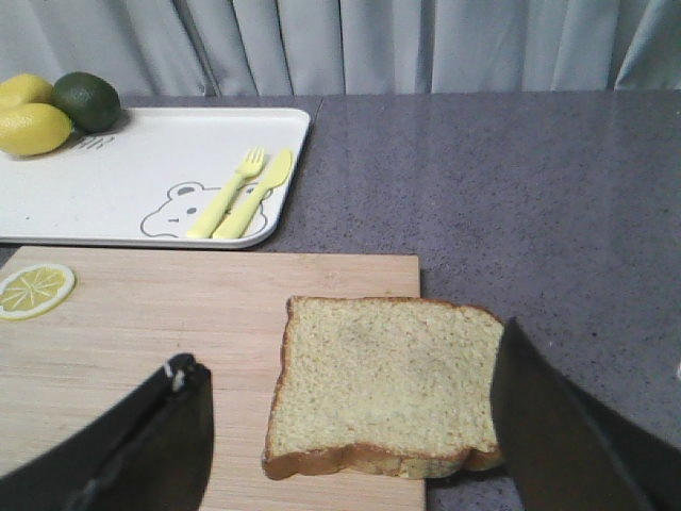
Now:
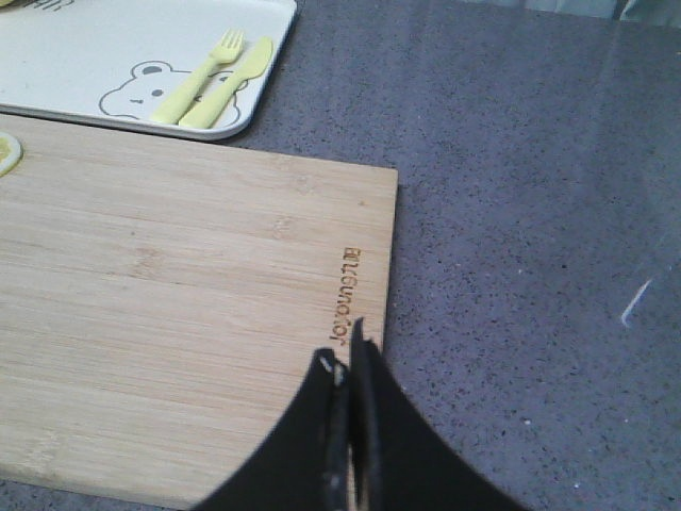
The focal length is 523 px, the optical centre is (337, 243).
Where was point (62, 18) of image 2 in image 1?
[104, 154]
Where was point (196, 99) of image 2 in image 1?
[227, 212]
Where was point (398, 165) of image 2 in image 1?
[418, 251]
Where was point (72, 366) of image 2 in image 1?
hidden
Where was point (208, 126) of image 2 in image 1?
[238, 235]
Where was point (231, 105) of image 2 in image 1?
[258, 214]
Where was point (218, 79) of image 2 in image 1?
[245, 191]
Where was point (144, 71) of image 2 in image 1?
[179, 193]
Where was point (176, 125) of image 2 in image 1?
[210, 238]
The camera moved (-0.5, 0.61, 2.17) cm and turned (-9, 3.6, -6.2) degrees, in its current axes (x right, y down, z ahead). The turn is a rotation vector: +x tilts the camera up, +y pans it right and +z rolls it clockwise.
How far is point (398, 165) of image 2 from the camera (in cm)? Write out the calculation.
Match in image 1: (418, 251)
Lens distortion: small
Without the rotation = (418, 251) rotated by (9, -3.6, 6.2) degrees = (388, 176)
Parallax in y = 176 - 165 = 11 px
Pixels from centre = 176 - 243 = -67 px
Depth = (focal length * move down - pixels from centre * move ahead) / parallax = (523 * 0.61 - (-67) * 2.17) / 11 = (319.03 - (-145.39)) / 11 = 464.42 / 11 = 42.2 cm
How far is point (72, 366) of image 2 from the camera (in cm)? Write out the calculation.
Match in image 1: hidden, so can't triangulate
Depth by eye ~ 26.1 cm
